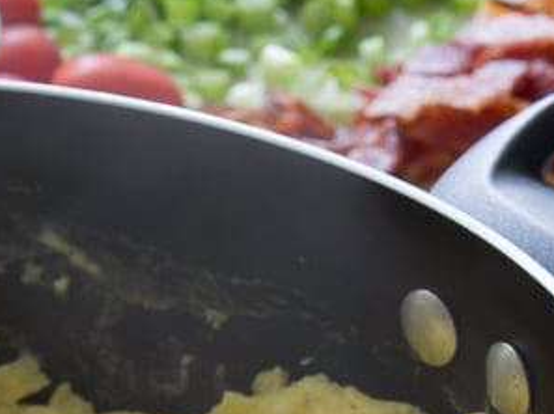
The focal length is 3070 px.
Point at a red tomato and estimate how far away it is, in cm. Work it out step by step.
Position in the image: (120, 77)
Opposite edges: (58, 68), (181, 90)
Size in the image = √((181 − 58)² + (90 − 68)²) = 125 px
Actual size ≈ 3.4 cm
Depth = focal length × actual size / size in the image = 3070 × 3.4 / 125 = 83.5 cm
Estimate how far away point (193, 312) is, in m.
0.725
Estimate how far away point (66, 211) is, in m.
0.725
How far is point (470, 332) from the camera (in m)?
0.673
